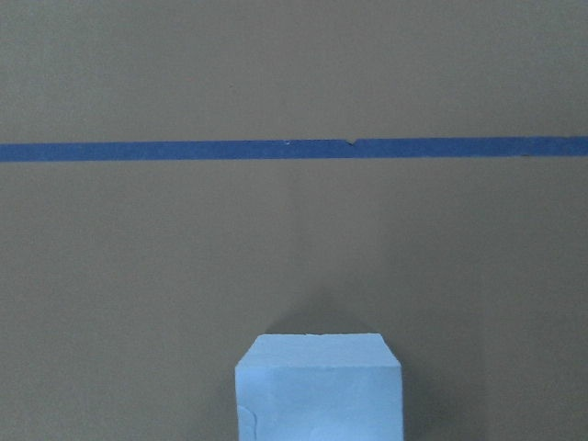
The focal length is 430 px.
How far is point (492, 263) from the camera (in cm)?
21.1
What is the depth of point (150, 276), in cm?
22.5
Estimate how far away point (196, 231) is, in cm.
22.5
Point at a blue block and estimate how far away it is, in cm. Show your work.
Pixel: (332, 386)
Opposite edges: (236, 387), (401, 387)
Apparent span = 401 - 236 = 165 px
True span ≈ 5.8 cm
Depth = focal length × true span / apparent span = 430 × 5.8 / 165 = 15.1 cm
